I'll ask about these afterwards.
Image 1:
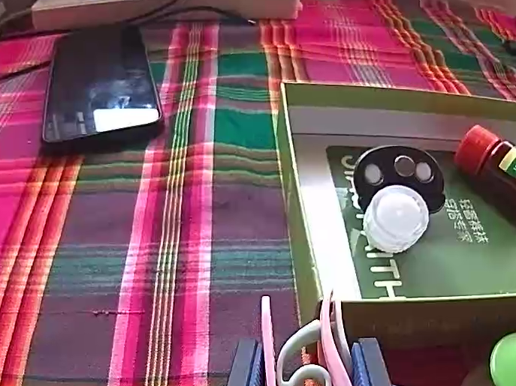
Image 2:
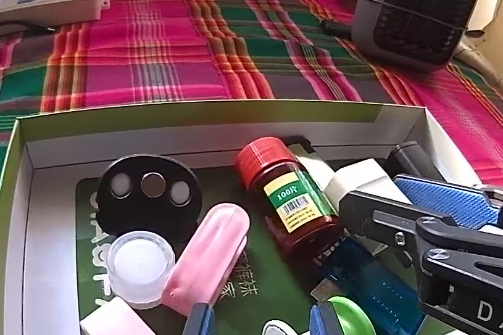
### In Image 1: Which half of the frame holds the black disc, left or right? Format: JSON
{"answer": "right"}

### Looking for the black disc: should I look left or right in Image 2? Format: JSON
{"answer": "left"}

